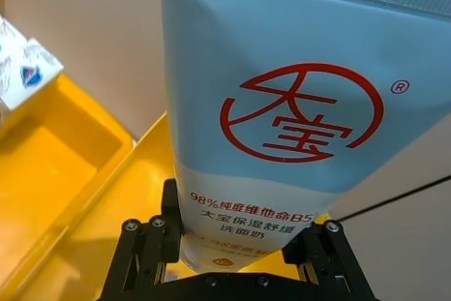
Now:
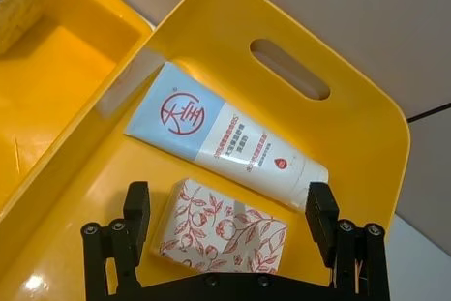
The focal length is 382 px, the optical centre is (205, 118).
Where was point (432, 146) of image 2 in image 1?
[355, 243]
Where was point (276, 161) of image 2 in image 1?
hidden
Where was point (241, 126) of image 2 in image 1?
hidden
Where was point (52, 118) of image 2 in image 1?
[29, 212]
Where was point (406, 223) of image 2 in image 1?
out of view
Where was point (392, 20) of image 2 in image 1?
hidden
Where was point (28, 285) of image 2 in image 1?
out of view
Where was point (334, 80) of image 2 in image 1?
hidden
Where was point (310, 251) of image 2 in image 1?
out of view
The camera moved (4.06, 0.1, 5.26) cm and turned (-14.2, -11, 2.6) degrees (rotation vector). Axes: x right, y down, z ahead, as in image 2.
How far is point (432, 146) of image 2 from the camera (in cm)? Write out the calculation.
Match in image 1: (355, 243)
Lens distortion: small
Without the rotation = (355, 243) rotated by (14.2, 11, -2.6) degrees = (442, 142)
Disparity in x = 442 - 432 = 10 px
Pixels from centre = 442 - 205 = 237 px
Depth = (focal length * move right - pixels from centre * move ahead) / disparity = (382 * 4.06 - 237 * 5.26) / 10 = (1550.92 - 1246.62) / 10 = 304.3 / 10 = 30.4 cm
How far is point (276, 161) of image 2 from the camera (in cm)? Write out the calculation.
Match in image 1: hidden, so can't triangulate
Depth by eye ≈ 32.3 cm
